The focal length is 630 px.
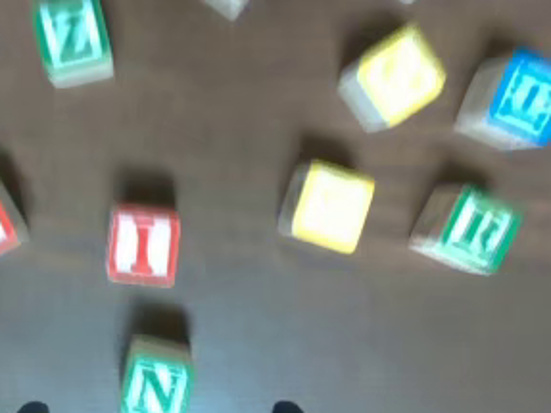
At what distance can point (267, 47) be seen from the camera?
0.31 meters

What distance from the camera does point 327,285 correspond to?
1.044ft

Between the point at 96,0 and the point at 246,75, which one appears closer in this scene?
the point at 96,0

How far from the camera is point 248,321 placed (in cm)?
31.1

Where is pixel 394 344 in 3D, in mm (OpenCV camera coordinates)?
(57, 69, 326)

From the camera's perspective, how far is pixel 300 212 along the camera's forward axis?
0.28 meters

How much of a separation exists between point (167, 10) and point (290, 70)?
66 millimetres

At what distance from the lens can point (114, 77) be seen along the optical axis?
0.29 metres

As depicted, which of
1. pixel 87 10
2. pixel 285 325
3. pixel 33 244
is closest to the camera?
pixel 87 10

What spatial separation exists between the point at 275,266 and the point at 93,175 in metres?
0.10

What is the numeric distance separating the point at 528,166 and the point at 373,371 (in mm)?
127

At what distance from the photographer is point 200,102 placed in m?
0.30

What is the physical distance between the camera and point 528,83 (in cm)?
30.3

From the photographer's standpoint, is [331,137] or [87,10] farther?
[331,137]

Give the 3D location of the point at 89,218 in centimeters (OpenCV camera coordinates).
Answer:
(-9.0, 0.5, 29.3)

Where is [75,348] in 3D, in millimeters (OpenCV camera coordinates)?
(-98, 70, 294)

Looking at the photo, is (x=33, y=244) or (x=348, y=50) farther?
(x=348, y=50)

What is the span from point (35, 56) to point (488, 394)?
280 mm

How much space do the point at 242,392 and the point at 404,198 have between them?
0.12m

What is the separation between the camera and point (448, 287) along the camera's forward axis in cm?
33.1

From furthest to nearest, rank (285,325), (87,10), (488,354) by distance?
(488,354), (285,325), (87,10)

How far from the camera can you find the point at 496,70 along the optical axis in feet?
1.01

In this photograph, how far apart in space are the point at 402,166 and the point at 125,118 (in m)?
0.14
